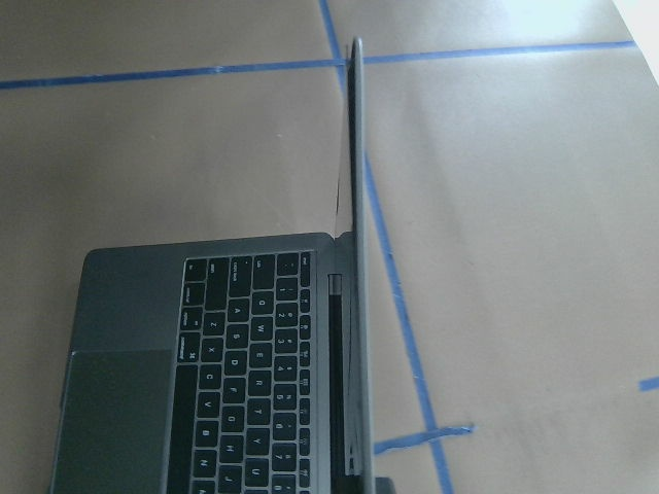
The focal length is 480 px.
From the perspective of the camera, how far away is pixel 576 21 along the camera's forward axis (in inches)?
24.29

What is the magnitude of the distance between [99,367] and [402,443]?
0.240 metres

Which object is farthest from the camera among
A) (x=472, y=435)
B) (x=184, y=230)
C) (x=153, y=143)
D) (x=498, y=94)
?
(x=498, y=94)

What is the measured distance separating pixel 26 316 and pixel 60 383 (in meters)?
0.064

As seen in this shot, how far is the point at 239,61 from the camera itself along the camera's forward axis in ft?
1.701

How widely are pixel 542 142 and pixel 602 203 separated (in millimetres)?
92

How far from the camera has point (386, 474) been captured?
38.5cm

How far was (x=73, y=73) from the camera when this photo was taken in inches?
19.06

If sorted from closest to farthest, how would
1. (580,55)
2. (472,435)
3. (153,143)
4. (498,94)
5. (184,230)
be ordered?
1. (472,435)
2. (184,230)
3. (153,143)
4. (498,94)
5. (580,55)

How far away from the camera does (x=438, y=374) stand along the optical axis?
42.1 cm

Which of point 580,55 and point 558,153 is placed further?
point 580,55

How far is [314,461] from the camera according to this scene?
0.290 meters

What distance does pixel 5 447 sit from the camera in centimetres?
35.5

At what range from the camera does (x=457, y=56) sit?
22.26 inches

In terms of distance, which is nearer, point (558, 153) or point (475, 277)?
point (475, 277)

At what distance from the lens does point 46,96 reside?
470mm

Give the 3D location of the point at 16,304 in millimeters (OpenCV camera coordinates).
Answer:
(-259, 45, 394)

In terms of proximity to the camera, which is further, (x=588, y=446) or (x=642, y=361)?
(x=642, y=361)

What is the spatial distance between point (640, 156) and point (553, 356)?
273mm

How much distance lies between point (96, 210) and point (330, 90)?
0.268 meters

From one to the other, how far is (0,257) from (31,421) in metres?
0.142

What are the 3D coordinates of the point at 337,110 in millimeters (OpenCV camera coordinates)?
(8, -149, 512)

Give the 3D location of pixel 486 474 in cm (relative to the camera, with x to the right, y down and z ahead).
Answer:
(12.9, 18.6, 39.5)
